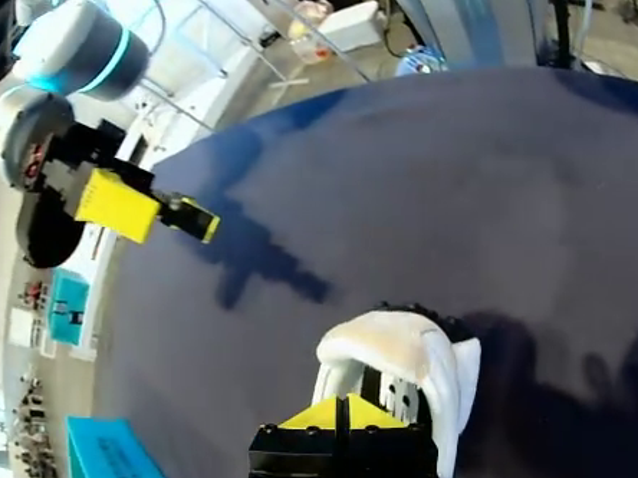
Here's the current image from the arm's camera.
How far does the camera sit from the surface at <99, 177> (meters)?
0.118 meters
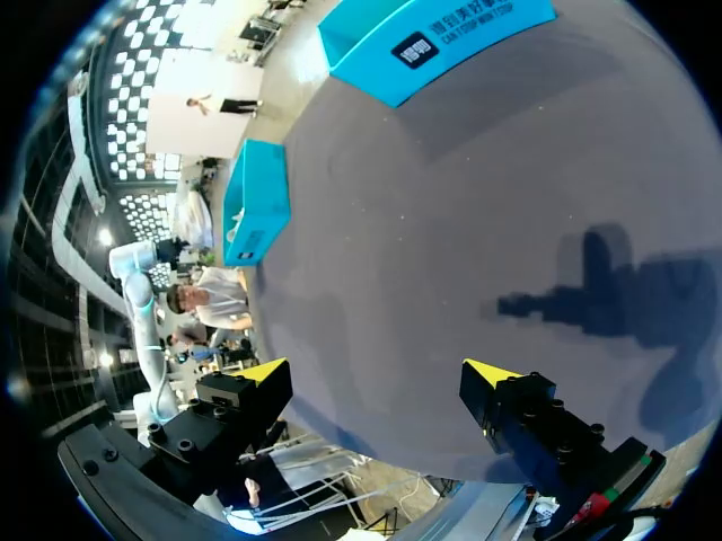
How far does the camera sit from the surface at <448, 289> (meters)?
0.301 meters
